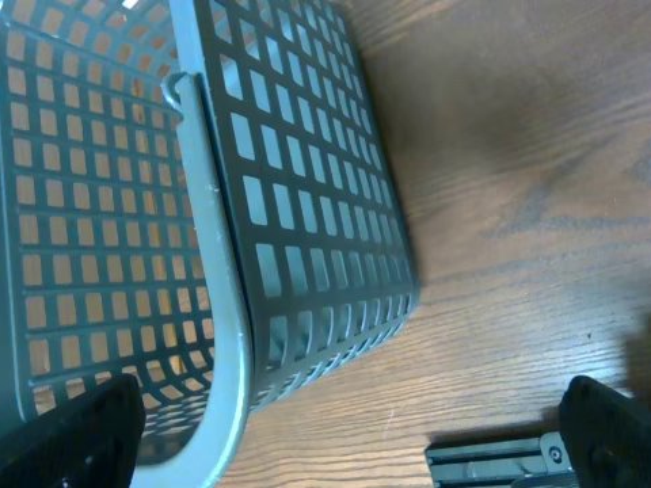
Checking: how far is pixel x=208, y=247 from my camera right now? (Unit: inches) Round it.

7 in

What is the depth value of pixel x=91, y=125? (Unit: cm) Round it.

39 cm

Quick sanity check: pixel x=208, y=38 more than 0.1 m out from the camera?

Yes

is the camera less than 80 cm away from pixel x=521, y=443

Yes

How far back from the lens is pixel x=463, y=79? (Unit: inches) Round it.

16 in

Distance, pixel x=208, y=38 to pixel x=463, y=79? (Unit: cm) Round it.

27 cm

